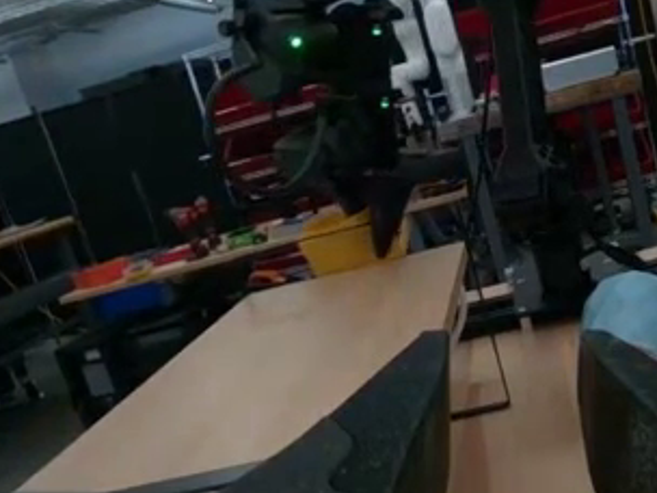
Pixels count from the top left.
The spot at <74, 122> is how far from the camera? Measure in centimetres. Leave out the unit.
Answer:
435
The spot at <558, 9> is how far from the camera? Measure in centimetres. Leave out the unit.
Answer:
309
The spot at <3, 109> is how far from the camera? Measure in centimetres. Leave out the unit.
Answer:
524
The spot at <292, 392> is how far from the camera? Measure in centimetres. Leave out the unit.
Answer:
35
